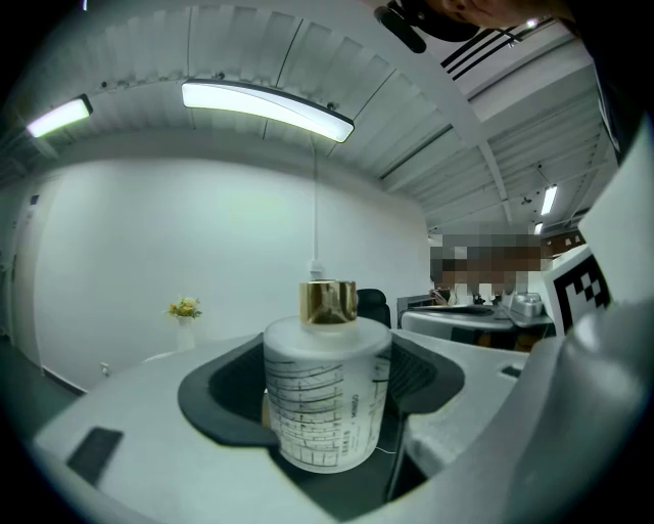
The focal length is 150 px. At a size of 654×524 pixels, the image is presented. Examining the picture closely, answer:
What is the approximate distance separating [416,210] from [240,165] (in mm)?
2651

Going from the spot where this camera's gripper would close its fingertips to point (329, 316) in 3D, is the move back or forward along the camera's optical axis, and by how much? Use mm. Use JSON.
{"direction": "back", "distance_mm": 39}

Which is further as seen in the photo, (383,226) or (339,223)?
(383,226)

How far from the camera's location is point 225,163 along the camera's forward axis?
1.081m

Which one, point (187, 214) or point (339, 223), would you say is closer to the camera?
point (187, 214)

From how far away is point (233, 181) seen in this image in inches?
42.92

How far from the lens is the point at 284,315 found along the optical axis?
1071mm

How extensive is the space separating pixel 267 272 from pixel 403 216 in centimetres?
203.2

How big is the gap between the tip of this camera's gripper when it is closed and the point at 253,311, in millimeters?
1053

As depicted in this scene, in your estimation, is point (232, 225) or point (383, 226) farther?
point (383, 226)

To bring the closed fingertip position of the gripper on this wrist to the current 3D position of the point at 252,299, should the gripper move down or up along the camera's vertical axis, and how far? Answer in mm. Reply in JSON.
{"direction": "down", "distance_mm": 220}

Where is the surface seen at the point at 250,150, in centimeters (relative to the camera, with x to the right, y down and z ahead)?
(-74.2, -106.1, 122.0)

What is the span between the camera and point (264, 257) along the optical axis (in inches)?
43.24

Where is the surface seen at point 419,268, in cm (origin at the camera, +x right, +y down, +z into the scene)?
(133.7, 12.3, 204.1)

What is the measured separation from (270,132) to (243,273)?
1.415 metres

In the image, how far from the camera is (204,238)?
917mm

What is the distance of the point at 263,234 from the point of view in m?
1.129

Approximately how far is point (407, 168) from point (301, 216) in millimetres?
1506

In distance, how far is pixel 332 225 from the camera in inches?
57.65

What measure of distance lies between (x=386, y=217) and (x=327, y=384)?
210.6cm

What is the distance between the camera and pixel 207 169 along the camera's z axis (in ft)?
3.270

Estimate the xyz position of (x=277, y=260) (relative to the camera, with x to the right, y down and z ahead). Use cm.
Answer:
(-38.0, 0.2, 114.0)

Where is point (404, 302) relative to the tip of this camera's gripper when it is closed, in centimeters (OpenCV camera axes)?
(83.1, 40.9, 144.1)

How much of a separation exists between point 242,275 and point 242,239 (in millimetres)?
266

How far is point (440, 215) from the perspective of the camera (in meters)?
2.804
